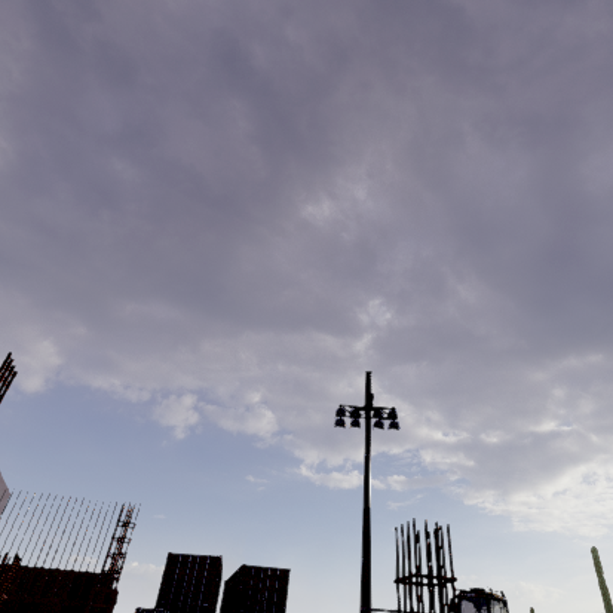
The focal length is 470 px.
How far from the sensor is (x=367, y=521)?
17.7 m

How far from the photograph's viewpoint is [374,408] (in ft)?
68.3

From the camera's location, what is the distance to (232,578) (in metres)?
27.4

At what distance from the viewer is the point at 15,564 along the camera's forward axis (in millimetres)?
8740
